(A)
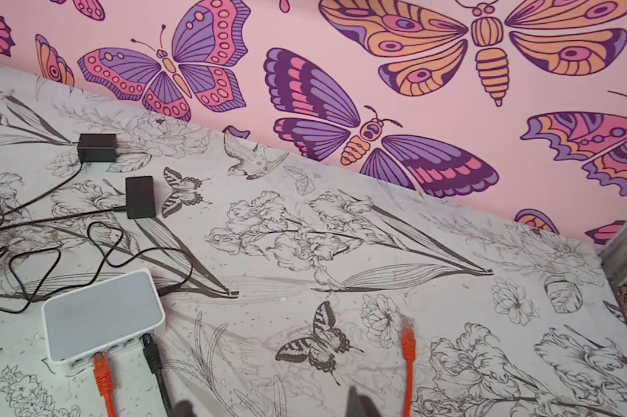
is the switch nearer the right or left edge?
left
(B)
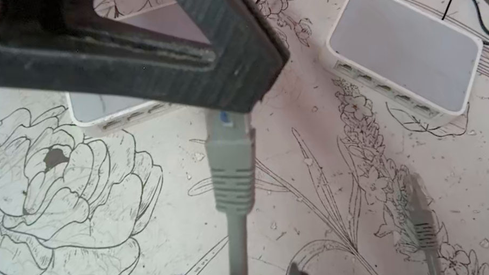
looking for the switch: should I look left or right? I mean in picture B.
right
